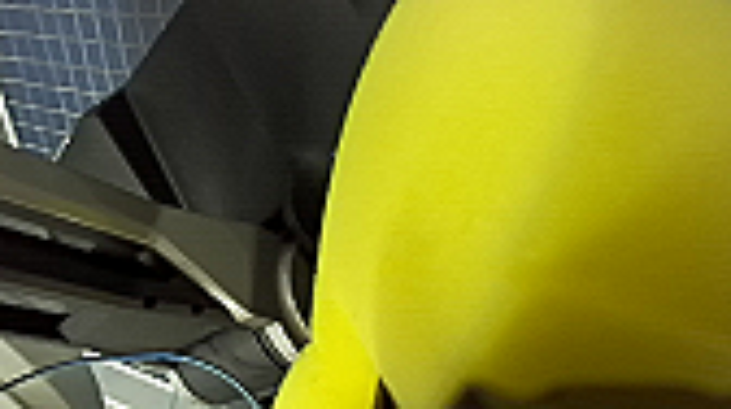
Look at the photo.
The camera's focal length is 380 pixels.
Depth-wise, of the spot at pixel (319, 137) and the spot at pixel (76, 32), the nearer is the spot at pixel (319, 137).
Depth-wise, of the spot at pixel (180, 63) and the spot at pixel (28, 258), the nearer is the spot at pixel (28, 258).
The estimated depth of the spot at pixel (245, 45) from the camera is 334 mm.
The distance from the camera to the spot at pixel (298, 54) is 309 mm.
